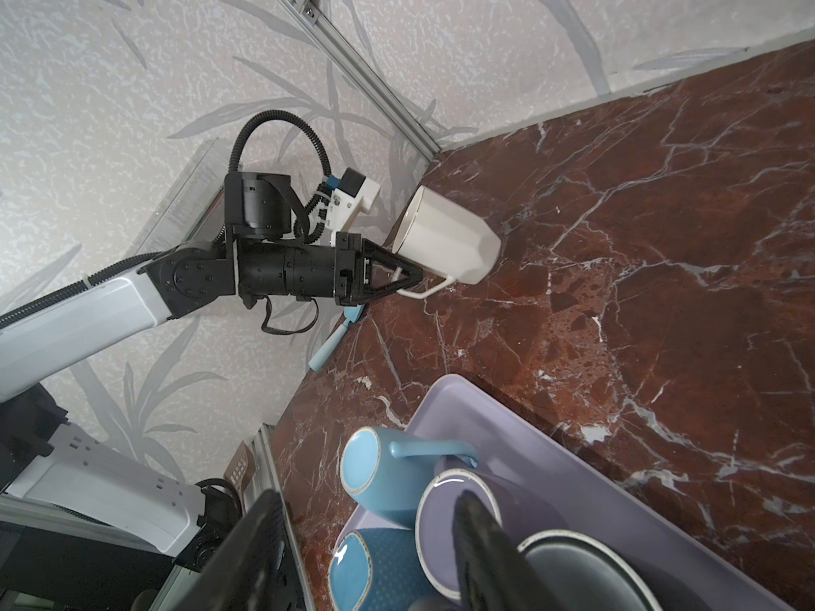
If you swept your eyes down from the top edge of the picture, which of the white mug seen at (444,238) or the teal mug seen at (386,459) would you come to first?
the white mug
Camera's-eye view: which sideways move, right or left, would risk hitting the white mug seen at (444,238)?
right
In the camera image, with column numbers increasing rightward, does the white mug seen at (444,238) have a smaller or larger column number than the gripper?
larger
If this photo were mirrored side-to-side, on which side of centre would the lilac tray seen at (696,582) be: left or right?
left
